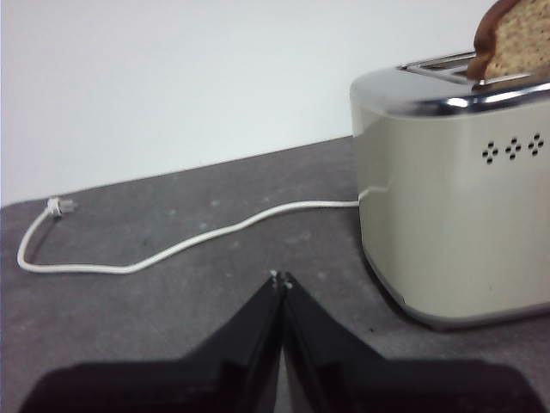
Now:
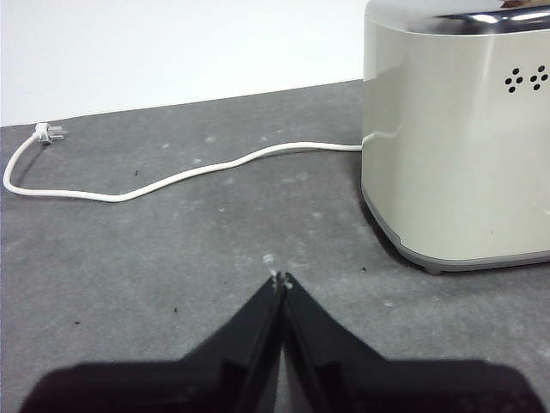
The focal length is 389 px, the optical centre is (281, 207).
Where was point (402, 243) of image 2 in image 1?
[405, 300]
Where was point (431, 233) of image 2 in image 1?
[433, 292]
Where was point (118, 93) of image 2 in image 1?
[125, 163]
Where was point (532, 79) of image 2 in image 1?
[507, 150]
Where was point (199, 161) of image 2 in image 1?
[205, 226]
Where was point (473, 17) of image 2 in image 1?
[446, 102]
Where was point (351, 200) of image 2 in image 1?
[354, 258]
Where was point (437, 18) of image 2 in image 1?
[413, 104]
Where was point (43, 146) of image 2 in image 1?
[55, 221]
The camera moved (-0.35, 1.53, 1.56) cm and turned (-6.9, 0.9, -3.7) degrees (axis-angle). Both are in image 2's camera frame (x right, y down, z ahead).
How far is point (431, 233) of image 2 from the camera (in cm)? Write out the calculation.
In image 1: (433, 292)
Lens distortion: small
With the camera's turn undone = (433, 292) rotated by (6.9, -0.9, 3.7) degrees = (419, 253)
Shift in y = 253 - 233 = 20 px
Pixels from centre = 253 - 207 = 46 px
Depth = (focal length * move down - pixels from centre * move ahead) / shift = (389 * 1.53 - 46 * 1.56) / 20 = (595.17 - 71.76) / 20 = 523.41 / 20 = 26.2 cm
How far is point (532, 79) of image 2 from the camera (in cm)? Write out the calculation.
In image 1: (507, 150)
Lens distortion: small
With the camera's turn undone = (507, 150) rotated by (6.9, -0.9, 3.7) degrees = (509, 117)
Shift in y = 117 - 79 = 38 px
Pixels from centre = 117 - 207 = -90 px
Depth = (focal length * move down - pixels from centre * move ahead) / shift = (389 * 1.53 - (-90) * 1.56) / 38 = (595.17 - (-140.4)) / 38 = 735.57 / 38 = 19.4 cm
